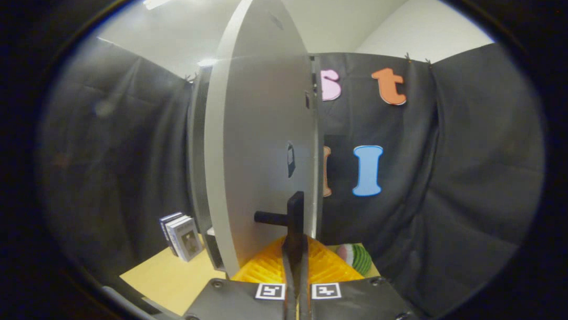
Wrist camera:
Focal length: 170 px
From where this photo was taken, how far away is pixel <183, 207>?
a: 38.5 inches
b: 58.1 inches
a: 38.5 inches

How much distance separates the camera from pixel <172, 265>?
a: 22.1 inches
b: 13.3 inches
a: 22.1 inches

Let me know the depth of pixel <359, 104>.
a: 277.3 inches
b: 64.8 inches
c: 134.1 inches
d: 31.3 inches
d: 31.3 inches

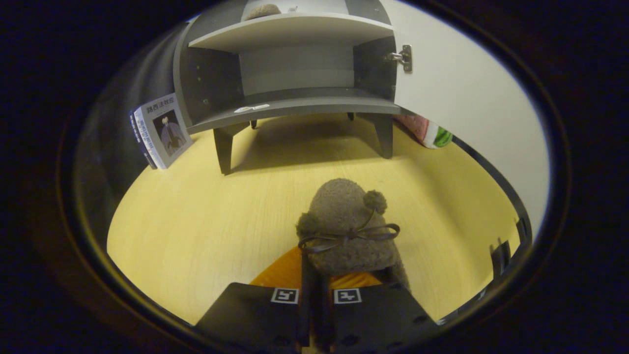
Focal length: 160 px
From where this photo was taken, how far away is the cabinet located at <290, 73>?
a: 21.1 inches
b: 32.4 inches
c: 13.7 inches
c: 13.7 inches

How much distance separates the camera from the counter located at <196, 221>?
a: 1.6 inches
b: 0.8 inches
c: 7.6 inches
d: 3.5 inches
c: 7.6 inches

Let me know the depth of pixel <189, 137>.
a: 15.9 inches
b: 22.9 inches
a: 15.9 inches

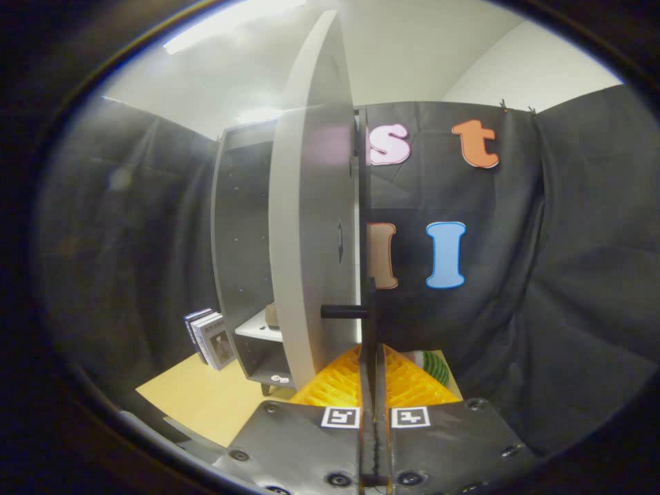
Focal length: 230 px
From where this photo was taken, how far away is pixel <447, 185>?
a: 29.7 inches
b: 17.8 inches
a: 29.7 inches

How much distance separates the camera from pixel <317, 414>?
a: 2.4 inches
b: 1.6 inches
a: 2.4 inches

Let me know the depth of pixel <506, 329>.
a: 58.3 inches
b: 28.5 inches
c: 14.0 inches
b: 28.5 inches

